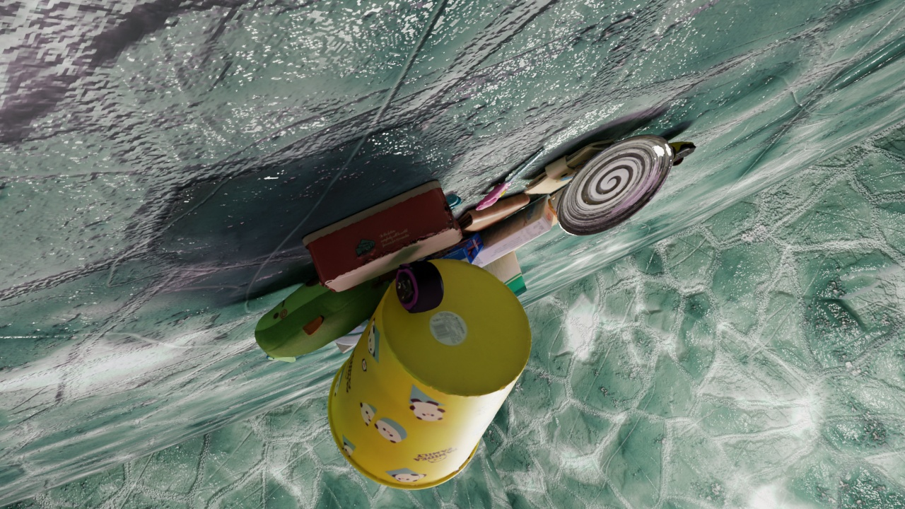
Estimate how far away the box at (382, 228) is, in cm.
74.6
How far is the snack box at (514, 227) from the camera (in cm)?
102.5
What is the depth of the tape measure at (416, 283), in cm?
71.5
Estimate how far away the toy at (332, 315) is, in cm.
86.9
